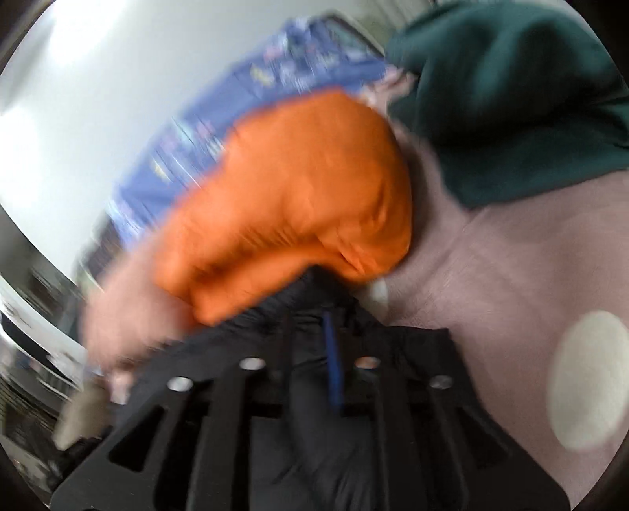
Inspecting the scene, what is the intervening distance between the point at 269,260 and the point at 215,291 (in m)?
0.06

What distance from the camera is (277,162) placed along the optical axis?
0.17 metres

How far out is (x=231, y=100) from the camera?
807mm

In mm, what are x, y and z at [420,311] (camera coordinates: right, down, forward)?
(65, 32, 131)

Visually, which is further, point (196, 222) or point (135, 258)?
point (135, 258)

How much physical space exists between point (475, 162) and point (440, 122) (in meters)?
0.04

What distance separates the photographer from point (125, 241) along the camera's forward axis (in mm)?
958

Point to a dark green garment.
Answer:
(511, 98)

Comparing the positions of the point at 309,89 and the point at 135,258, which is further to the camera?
the point at 309,89

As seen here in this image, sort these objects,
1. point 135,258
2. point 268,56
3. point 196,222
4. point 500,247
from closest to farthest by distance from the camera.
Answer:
point 500,247 → point 196,222 → point 135,258 → point 268,56

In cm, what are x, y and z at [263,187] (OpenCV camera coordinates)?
(-3.2, -4.8, 15.9)

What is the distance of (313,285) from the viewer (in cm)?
14.3

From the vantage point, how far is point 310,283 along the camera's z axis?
14.4 cm

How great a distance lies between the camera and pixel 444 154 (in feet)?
0.48

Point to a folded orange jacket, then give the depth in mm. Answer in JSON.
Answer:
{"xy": [299, 204], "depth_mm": 149}

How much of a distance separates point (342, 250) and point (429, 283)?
6.0cm

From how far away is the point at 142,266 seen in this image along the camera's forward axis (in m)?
0.23

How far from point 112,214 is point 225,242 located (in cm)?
126.2

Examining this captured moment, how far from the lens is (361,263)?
159mm
